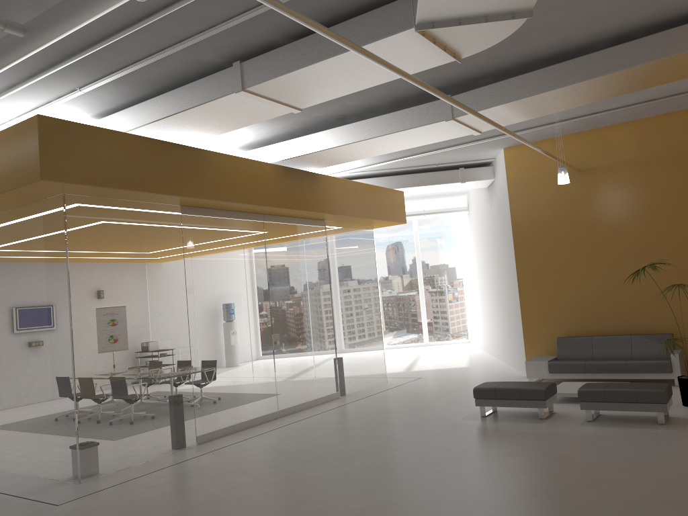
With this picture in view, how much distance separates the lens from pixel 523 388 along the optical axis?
7.95m

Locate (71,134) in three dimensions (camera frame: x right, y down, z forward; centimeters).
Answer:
(-297, -134, 649)

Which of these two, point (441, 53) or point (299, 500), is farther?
point (441, 53)

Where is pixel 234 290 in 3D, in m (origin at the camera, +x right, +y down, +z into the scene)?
(-1.65, 0.49, 8.99)

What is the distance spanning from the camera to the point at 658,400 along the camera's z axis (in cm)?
701

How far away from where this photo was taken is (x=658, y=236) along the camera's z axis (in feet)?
33.9

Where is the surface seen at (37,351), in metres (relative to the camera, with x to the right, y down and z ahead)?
(-3.67, 1.11, 7.14)

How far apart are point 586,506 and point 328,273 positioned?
693 cm

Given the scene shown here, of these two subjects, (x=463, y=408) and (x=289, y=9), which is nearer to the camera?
(x=289, y=9)

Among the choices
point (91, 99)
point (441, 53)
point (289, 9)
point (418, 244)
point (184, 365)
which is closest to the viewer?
point (289, 9)

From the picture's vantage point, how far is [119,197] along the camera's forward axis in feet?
24.1

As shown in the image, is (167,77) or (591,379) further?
(591,379)

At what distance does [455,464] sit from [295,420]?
3600 millimetres

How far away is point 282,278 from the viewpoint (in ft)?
32.6

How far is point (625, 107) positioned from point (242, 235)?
646cm

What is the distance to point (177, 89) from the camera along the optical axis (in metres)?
6.93

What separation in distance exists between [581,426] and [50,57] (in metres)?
7.27

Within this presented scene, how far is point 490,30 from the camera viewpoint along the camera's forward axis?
5.41 meters

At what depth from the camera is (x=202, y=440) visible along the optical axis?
26.8ft

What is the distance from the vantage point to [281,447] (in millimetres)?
7511

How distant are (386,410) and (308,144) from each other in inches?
169

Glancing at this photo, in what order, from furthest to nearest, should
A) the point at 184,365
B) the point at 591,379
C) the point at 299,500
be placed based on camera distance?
the point at 591,379 → the point at 184,365 → the point at 299,500

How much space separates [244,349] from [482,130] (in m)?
4.75
